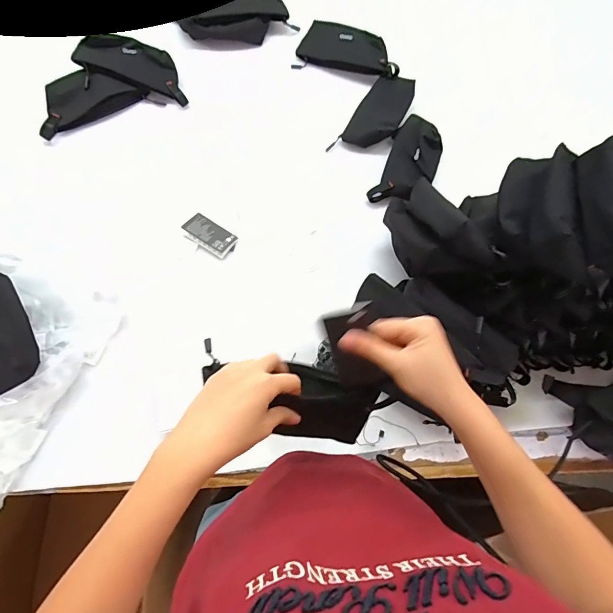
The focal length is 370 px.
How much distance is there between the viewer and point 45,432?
563mm

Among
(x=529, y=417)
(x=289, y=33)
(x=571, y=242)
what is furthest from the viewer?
(x=289, y=33)

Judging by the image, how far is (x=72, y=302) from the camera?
0.61 m

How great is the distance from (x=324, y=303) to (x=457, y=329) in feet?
0.82

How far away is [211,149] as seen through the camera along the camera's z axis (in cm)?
73.9

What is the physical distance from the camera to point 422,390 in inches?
13.53

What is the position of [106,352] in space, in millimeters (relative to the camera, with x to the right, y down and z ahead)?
(-322, 75, 602)

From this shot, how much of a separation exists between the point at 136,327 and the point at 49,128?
43.7cm

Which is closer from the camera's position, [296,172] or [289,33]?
[296,172]

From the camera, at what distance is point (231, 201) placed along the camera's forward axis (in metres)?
0.70

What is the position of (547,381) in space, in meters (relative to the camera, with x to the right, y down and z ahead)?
(0.371, 0.115, 0.574)

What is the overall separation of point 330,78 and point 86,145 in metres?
0.51

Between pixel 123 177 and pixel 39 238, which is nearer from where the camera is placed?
pixel 39 238

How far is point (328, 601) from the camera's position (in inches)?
8.27

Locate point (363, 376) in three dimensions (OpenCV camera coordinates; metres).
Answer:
(0.061, 0.075, 0.398)

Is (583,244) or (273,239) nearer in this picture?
(583,244)

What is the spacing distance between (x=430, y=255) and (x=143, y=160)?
0.57 metres

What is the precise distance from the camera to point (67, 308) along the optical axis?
603mm

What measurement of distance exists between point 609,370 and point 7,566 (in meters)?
1.49

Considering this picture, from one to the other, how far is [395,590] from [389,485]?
16.8cm

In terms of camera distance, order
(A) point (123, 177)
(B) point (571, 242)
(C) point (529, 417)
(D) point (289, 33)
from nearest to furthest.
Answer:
1. (B) point (571, 242)
2. (C) point (529, 417)
3. (A) point (123, 177)
4. (D) point (289, 33)

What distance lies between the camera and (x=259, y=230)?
683 mm

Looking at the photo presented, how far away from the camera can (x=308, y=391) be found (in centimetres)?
42.0
